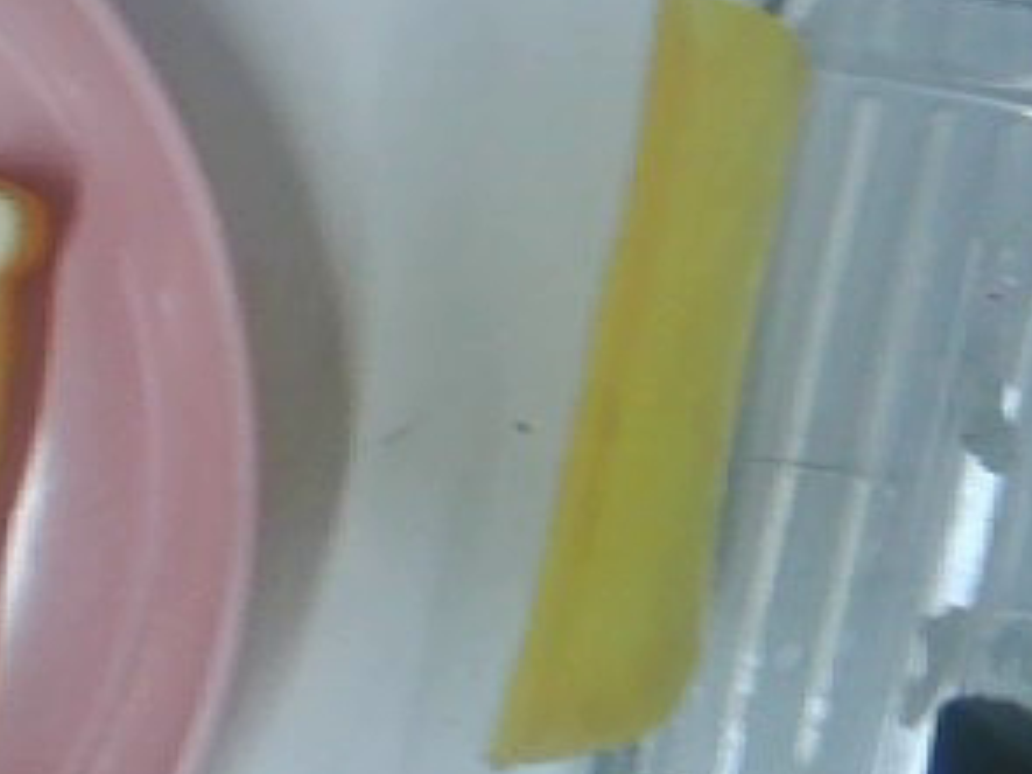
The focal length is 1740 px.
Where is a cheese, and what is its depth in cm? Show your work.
Location: (662, 418)
Edge pixels: (584, 755), (752, 3)
Size in pixels = √((752 - 584)² + (755 - 3)²) = 771 px
Physical size ≈ 8.6 cm
Depth = focal length × physical size / size in pixels = 1740 × 8.6 / 771 = 19.4 cm
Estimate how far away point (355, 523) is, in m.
0.26
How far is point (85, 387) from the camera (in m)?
0.26
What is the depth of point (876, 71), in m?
0.26
